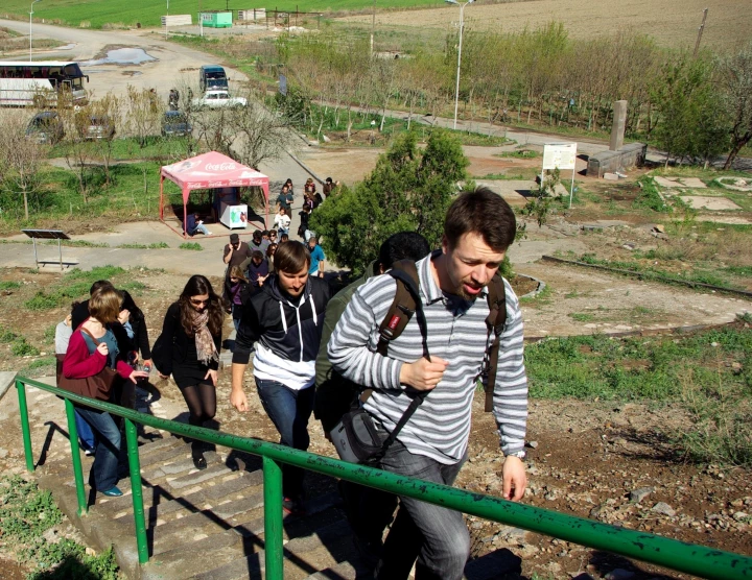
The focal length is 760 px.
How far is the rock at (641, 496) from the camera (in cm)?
532.0
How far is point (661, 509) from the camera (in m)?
5.049
